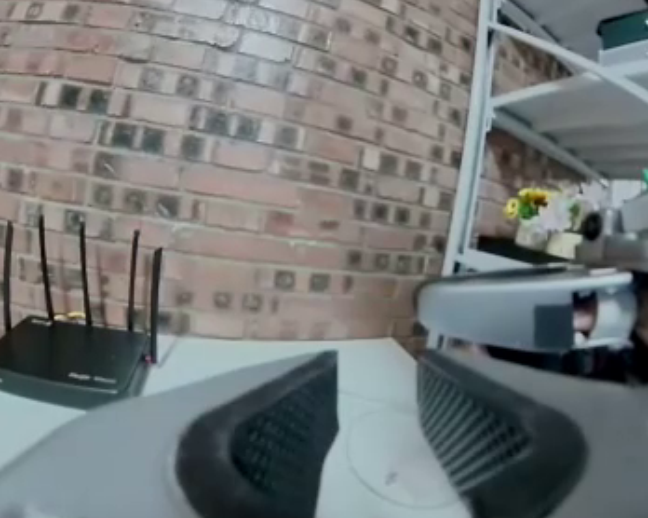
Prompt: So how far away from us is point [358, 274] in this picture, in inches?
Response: 26.1 inches

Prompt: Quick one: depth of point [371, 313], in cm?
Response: 69.7 centimetres

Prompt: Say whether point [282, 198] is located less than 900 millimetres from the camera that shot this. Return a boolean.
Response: true

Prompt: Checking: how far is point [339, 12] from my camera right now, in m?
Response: 0.492 metres

